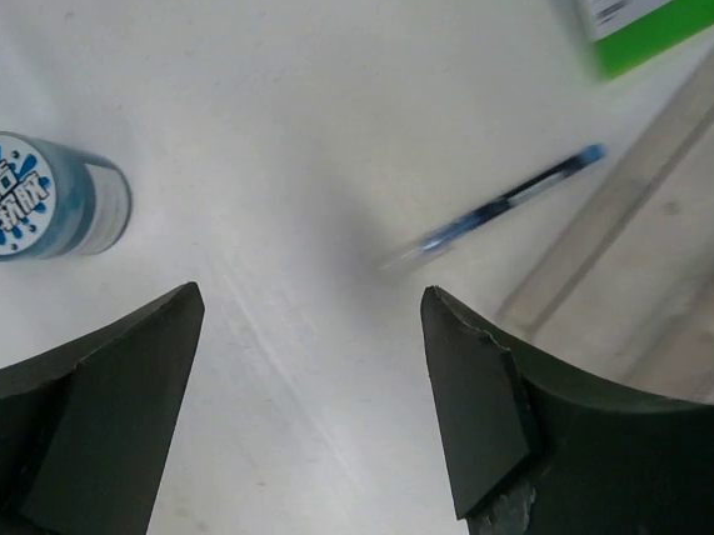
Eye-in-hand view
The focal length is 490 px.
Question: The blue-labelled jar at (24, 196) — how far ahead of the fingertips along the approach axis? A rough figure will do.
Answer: 3 inches

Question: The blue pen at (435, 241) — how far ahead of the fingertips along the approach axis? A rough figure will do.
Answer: 4 inches

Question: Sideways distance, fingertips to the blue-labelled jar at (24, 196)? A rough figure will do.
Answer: left: 6 inches

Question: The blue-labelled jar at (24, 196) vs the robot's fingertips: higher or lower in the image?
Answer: higher

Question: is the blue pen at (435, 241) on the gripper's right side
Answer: yes

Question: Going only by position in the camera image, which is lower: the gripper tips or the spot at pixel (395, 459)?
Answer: the spot at pixel (395, 459)

